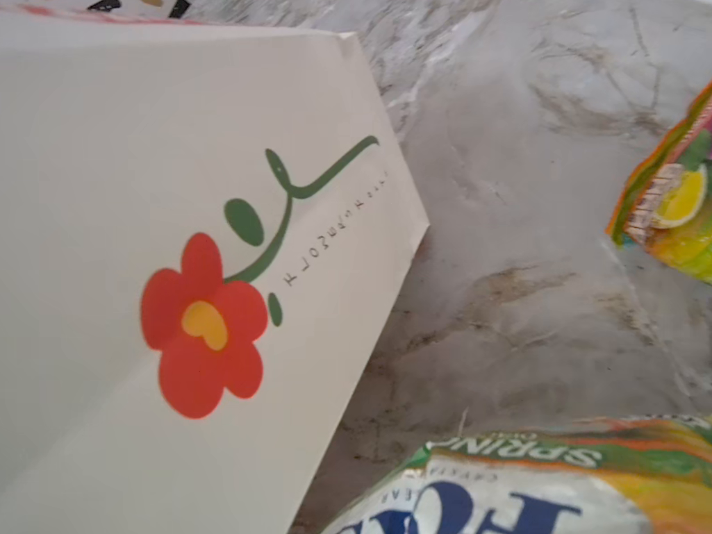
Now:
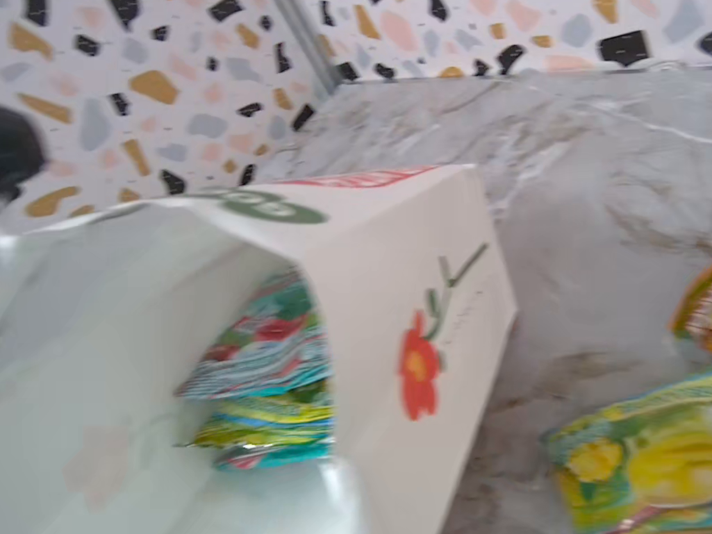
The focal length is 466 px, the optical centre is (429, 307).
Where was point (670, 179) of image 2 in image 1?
[605, 44]
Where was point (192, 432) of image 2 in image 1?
hidden
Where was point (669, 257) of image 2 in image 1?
[606, 141]
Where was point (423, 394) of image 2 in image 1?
[225, 368]
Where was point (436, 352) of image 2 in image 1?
[263, 297]
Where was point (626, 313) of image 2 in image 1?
[557, 216]
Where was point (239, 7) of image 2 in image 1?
out of view
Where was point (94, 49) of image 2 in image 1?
out of view
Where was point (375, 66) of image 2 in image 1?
out of view
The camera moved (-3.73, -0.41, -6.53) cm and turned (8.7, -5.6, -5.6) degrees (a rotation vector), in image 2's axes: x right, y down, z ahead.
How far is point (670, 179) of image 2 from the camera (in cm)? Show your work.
Same point in image 1: (605, 44)
Lens distortion: small, but non-square pixels can throw off triangulation
Estimated depth ≈ 38.2 cm
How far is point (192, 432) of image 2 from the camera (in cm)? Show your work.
Same point in image 1: hidden, so can't triangulate
Estimated depth ≈ 30.3 cm
